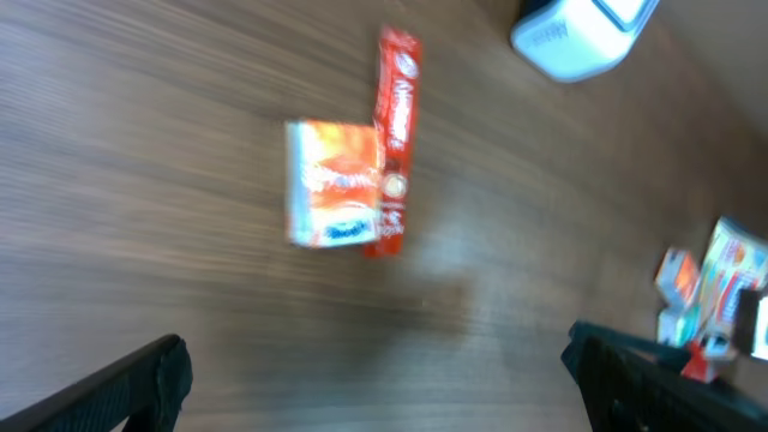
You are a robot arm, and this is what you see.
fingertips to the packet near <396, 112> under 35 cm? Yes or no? Yes.
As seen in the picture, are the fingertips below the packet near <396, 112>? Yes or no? Yes.
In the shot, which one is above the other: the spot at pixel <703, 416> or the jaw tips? The jaw tips.
